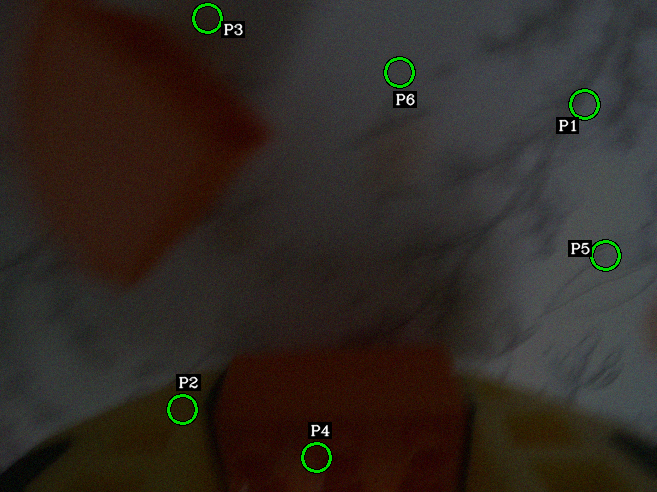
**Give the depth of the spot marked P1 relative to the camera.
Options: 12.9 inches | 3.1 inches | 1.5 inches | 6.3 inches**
3.1 inches

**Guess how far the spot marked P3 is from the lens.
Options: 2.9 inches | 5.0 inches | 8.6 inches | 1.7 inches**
2.9 inches

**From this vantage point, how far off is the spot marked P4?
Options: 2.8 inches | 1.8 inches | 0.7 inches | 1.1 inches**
2.8 inches

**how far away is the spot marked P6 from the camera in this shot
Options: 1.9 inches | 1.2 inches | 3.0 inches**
3.0 inches

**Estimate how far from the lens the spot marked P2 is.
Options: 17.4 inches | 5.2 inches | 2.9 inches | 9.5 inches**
2.9 inches

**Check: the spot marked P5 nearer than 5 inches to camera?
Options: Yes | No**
Yes

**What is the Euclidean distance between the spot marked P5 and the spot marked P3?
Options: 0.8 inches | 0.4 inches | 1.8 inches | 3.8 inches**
3.8 inches

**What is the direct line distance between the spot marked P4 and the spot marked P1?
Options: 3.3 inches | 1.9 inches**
3.3 inches

